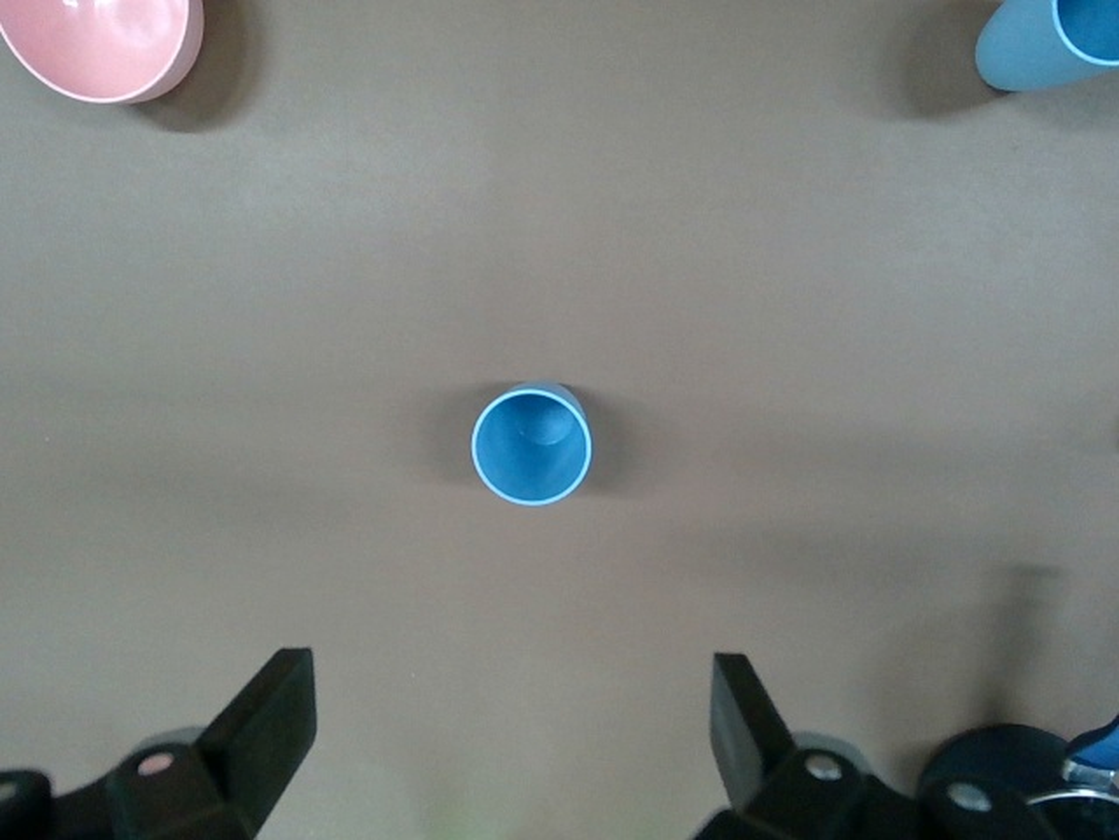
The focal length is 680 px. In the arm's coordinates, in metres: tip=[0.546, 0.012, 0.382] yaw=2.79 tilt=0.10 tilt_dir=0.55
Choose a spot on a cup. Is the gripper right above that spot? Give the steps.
Cup: at (530, 445)
Spot straight below the gripper: (575, 403)
Offset right in the image ≈ -0.036 m
Offset up in the image ≈ -0.032 m
Image right, in the arm's axes = (cos(yaw), sin(yaw)) = (cos(2.79), sin(2.79)) = (-0.939, 0.344)
Image up, in the arm's axes = (-sin(yaw), cos(yaw)) = (-0.344, -0.939)
Move = offset right × image right + offset up × image up = -0.036 × (-0.939, 0.344) + (-0.032) × (-0.344, -0.939) = (0.045, 0.018) m
Goal = tip + move = (0.546, 0.012) + (0.045, 0.018) = (0.591, 0.030) m
Distance to move = √(0.045² + 0.018²) = 0.048 m
Lined up (within 0.02 m)? 0.048 ≥ 0.02, so no
